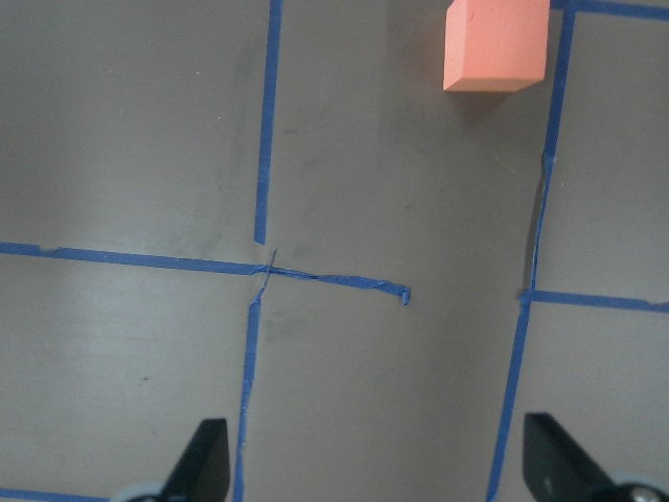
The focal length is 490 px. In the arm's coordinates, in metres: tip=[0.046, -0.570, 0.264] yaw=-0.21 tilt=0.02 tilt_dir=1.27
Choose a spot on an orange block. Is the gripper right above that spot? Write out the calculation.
Orange block: at (496, 37)
Where the gripper would land: (350, 287)
Error right in the image ~ 0.103 m
Error up in the image ~ 0.188 m
Image right, in the arm's axes = (cos(yaw), sin(yaw)) = (cos(-0.21), sin(-0.21)) = (0.978, -0.208)
Image up, in the arm's axes = (-sin(yaw), cos(yaw)) = (0.208, 0.978)
Move = error right * image right + error up * image up = 0.103 * (0.978, -0.208) + 0.188 * (0.208, 0.978) = (0.140, 0.162) m
New position = tip + move = (0.046, -0.570) + (0.140, 0.162) = (0.186, -0.408) m
Length of the move = sqrt(0.140**2 + 0.162**2) = 0.214 m
Lined up (within 0.02 m)? 0.214 >= 0.02, so no
